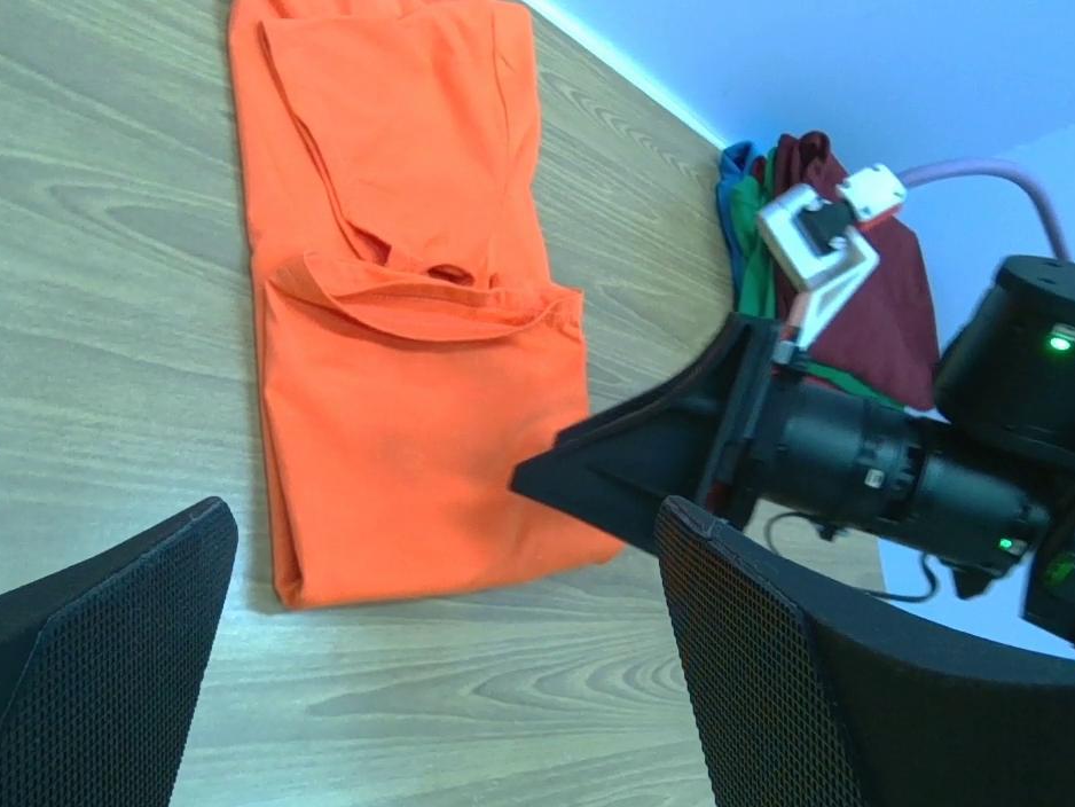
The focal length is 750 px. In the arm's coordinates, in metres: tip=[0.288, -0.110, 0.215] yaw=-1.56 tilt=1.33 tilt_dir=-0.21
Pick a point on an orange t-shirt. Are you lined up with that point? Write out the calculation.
Orange t-shirt: pixel (420, 345)
Spot straight below the gripper: (120, 612)
Gap right in the image ≈ 0.129 m
Gap up in the image ≈ 0.153 m
Image right, in the arm's axes = (cos(yaw), sin(yaw)) = (cos(-1.56), sin(-1.56)) = (0.011, -1.000)
Image up, in the arm's axes = (-sin(yaw), cos(yaw)) = (1.000, 0.011)
Move = gap right · image right + gap up · image up = 0.129 · (0.011, -1.000) + 0.153 · (1.000, 0.011) = (0.154, -0.127) m
Goal = tip + move = (0.288, -0.110) + (0.154, -0.127) = (0.442, -0.237) m
Distance to move = √(0.154² + (-0.127)²) = 0.200 m
Lined up (within 0.02 m)? 0.200 ≥ 0.02, so no
